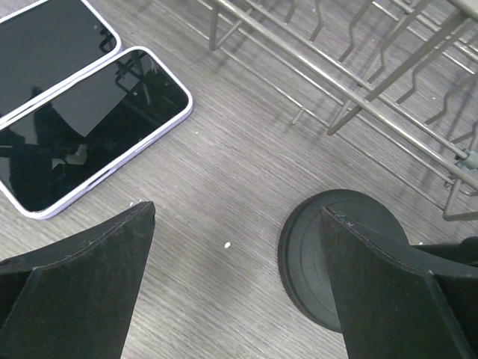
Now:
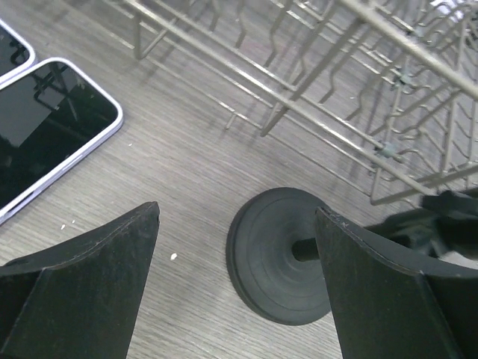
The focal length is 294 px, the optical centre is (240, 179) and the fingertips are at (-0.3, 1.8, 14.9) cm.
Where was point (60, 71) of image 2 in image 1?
[139, 57]
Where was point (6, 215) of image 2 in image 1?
[86, 187]
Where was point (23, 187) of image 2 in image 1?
[102, 164]
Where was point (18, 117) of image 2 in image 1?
[101, 99]
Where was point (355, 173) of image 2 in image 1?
[427, 182]
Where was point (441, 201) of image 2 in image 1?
out of view
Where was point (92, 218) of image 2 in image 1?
[156, 199]
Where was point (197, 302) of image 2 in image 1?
[245, 293]
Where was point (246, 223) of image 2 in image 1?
[303, 221]
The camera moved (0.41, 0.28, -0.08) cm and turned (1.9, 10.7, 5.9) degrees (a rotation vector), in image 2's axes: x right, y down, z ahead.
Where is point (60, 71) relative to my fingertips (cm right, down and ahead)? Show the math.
In image 1: (139, 57)
Lens distortion: small
Without the rotation = (139, 57) rotated by (-1.9, -10.7, -5.9) degrees = (62, 72)
Parallax in x = 62 - 60 = 2 px, too small to triangulate
Depth ≈ 22.5 cm
Right of the camera ≈ -14.0 cm
Down from the camera ≈ -8.4 cm
Offset = (right, down, depth) - fingertips = (-14.0, -8.4, 22.5) - (-0.3, 1.8, 14.9) = (-13.7, -10.2, 7.6) cm
If I closed now, would that point be between the fingertips? no
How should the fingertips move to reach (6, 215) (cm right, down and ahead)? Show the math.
In image 1: (86, 187)
Lens distortion: small
Without the rotation = (86, 187) rotated by (-1.9, -10.7, -5.9) degrees = (9, 219)
Parallax in y = 219 - 215 = 4 px, too small to triangulate
Depth ≈ 18.6 cm
Right of the camera ≈ -15.0 cm
Down from the camera ≈ 2.3 cm
Offset = (right, down, depth) - fingertips = (-15.0, 2.3, 18.6) - (-0.3, 1.8, 14.9) = (-14.7, 0.5, 3.7) cm
If I closed now, would that point be between the fingertips? no
